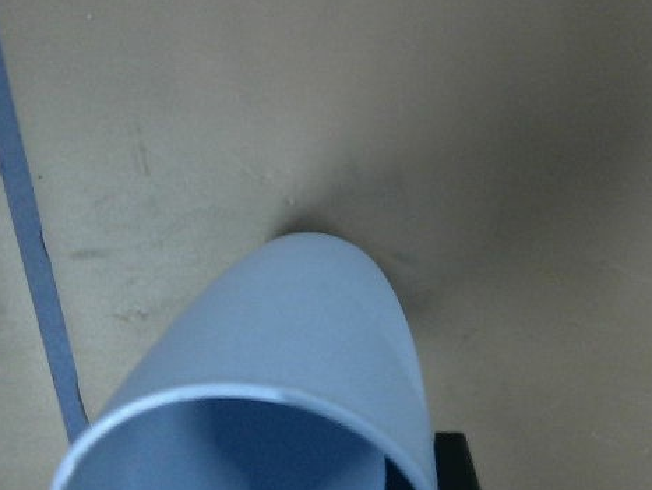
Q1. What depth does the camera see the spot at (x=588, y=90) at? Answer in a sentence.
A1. Seen from the camera, the spot at (x=588, y=90) lies at a depth of 19.2 cm.

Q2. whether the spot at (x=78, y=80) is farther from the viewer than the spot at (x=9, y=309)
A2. nope

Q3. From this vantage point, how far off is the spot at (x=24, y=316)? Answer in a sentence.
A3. In this image, the depth of the spot at (x=24, y=316) is roughly 24.4 cm.

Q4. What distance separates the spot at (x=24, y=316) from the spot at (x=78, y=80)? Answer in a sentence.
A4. Between the spot at (x=24, y=316) and the spot at (x=78, y=80), the distance is 9.0 cm.

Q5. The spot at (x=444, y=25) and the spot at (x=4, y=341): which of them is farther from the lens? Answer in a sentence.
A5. Of the pair the spot at (x=444, y=25) and the spot at (x=4, y=341), the one farther out is the spot at (x=4, y=341).

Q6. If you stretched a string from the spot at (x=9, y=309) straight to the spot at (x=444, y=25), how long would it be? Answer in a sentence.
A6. The distance separating the spot at (x=9, y=309) and the spot at (x=444, y=25) is roughly 18.1 cm.

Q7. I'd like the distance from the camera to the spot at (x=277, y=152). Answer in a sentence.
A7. The spot at (x=277, y=152) has a depth from the camera of 21.1 cm.

